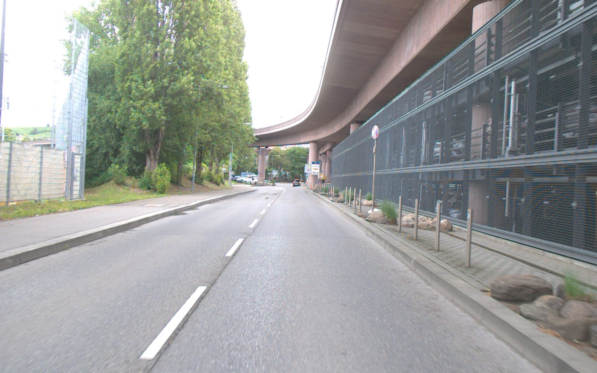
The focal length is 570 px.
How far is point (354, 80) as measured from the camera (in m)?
54.7

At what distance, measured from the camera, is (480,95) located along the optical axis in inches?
681

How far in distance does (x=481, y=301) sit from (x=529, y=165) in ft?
25.7

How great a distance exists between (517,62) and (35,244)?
39.2 ft

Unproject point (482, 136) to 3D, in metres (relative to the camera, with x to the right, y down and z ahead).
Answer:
(5.48, -1.42, 16.88)

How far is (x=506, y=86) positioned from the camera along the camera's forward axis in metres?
15.0

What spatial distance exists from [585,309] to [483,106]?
48.1 feet

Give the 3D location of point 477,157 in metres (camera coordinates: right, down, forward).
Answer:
(5.46, -0.85, 17.35)

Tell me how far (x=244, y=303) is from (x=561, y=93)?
860cm

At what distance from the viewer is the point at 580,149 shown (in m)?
10.9

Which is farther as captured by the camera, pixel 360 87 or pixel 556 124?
pixel 360 87

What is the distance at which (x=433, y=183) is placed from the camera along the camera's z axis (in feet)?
74.7

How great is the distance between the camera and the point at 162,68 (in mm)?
36509

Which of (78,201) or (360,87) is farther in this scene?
(360,87)

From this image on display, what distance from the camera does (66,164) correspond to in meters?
24.7

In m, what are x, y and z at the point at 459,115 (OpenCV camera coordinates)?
(5.48, -2.31, 19.35)

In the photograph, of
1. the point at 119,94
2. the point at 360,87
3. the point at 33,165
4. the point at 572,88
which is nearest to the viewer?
the point at 572,88

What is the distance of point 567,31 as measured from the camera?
1174cm

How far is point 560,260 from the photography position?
1125cm

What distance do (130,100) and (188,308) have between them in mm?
33266

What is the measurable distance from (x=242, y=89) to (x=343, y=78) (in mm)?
19156

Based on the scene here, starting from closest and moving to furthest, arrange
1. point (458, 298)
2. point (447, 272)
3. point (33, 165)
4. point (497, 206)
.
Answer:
point (458, 298) < point (447, 272) < point (497, 206) < point (33, 165)

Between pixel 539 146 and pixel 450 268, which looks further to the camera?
pixel 539 146
